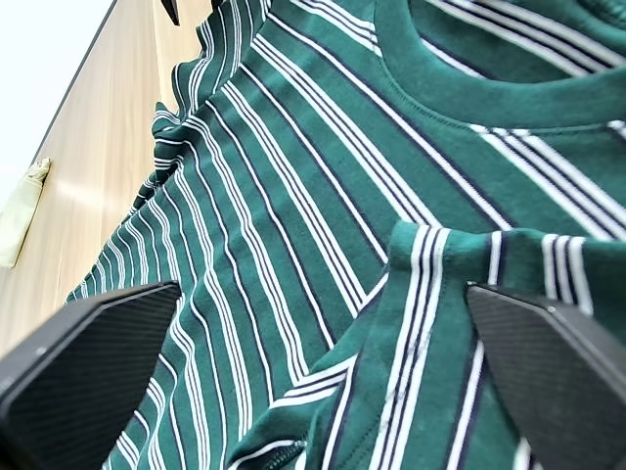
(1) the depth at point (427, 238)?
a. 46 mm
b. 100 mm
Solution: b.
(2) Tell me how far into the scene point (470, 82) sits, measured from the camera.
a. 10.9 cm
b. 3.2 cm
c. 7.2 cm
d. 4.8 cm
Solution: a.
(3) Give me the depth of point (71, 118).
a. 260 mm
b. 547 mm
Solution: b.
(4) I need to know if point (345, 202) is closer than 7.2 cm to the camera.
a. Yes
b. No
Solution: b.
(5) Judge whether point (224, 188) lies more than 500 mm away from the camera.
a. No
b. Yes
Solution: a.
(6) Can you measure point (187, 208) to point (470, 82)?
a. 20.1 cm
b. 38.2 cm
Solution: a.
